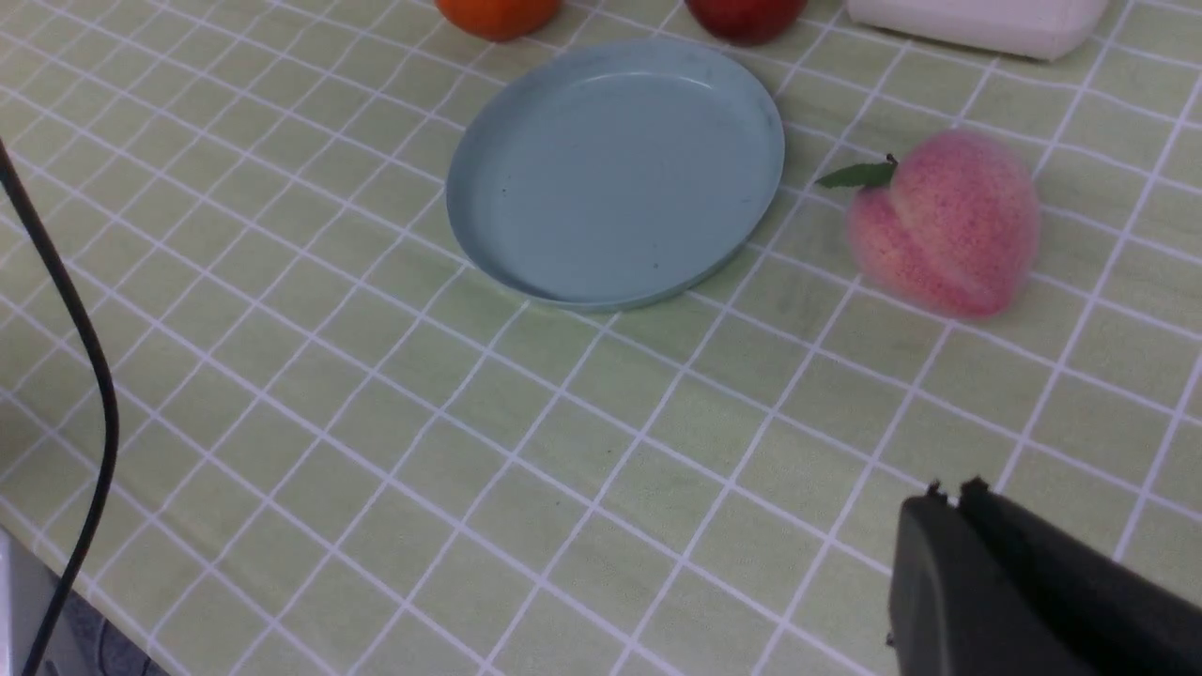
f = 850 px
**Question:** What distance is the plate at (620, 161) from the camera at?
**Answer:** Roughly 47.7 centimetres from the viewpoint.

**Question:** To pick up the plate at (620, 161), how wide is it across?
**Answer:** The plate at (620, 161): about 18.5 centimetres.

